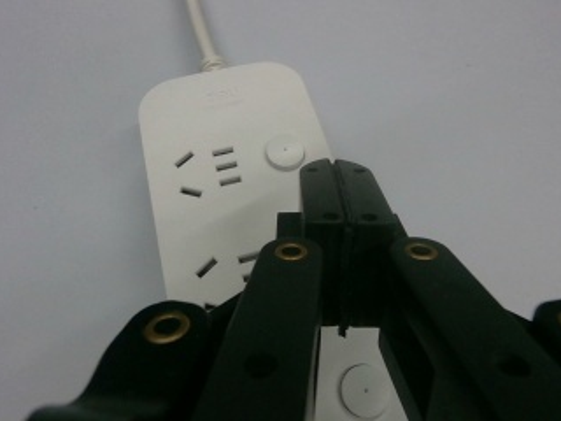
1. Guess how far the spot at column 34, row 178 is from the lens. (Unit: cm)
17.6
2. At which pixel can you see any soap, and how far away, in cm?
No soap visible
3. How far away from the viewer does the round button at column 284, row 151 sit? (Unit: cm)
13.9
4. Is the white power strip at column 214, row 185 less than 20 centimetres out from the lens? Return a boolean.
True
